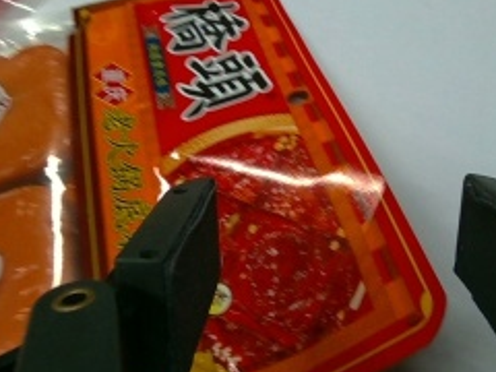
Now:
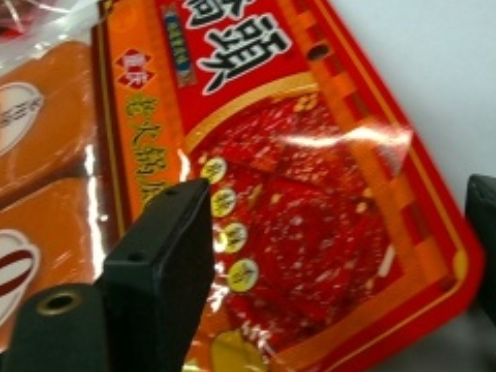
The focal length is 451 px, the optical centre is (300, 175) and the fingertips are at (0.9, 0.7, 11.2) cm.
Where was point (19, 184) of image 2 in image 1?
out of view
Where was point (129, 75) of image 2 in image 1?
[107, 90]
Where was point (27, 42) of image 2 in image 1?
out of view
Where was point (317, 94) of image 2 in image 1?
[296, 136]
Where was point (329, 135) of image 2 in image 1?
[307, 176]
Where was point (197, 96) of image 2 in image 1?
[176, 120]
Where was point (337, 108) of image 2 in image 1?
[316, 152]
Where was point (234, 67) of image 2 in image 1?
[215, 97]
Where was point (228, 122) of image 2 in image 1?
[208, 151]
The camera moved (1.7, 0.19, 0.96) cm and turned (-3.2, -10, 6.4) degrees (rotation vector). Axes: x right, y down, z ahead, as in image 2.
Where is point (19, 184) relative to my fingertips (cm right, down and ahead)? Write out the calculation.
Same point in image 1: out of view, so can't triangulate
Depth by eye ≈ 14.8 cm
Right of the camera = (x − centre x) × depth ÷ focal length = (19 − 300) × 14.8 ÷ 451 = -9.2 cm
Down from the camera = (y − centre y) × depth ÷ focal length = (184 − 175) × 14.8 ÷ 451 = 0.3 cm
From the fingertips = (right, down, depth) − fingertips = (-9.2, 0.3, 14.8) − (0.9, 0.7, 11.2) = (-10.1, -0.4, 3.6) cm
Between the fingers? no
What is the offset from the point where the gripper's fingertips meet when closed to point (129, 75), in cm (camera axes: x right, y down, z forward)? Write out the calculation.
Same point in image 1: (107, 90)
Lens distortion: small
With the camera's turn undone = (107, 90) rotated by (3.2, 10, -6.4) degrees = (184, 86)
Shift in x = 184 − 129 = 55 px
Pixels from centre = 184 − 300 = -116 px
Depth = (focal length × move right − pixels from centre × move ahead) ÷ shift = (451 × 1.7 − (-116) × 0.96) ÷ 55 = (766.7 − (-111.36)) ÷ 55 = 878.06 ÷ 55 = 16.0 cm
Right of the camera = (x − centre x) × depth ÷ focal length = (129 − 300) × 16.0 ÷ 451 = -6.1 cm
Down from the camera = (y − centre y) × depth ÷ focal length = (75 − 175) × 16.0 ÷ 451 = -3.5 cm
From the fingertips = (right, down, depth) − fingertips = (-6.1, -3.5, 16.0) − (0.9, 0.7, 11.2) = (-7.0, -4.2, 4.8) cm
Between the fingers? no
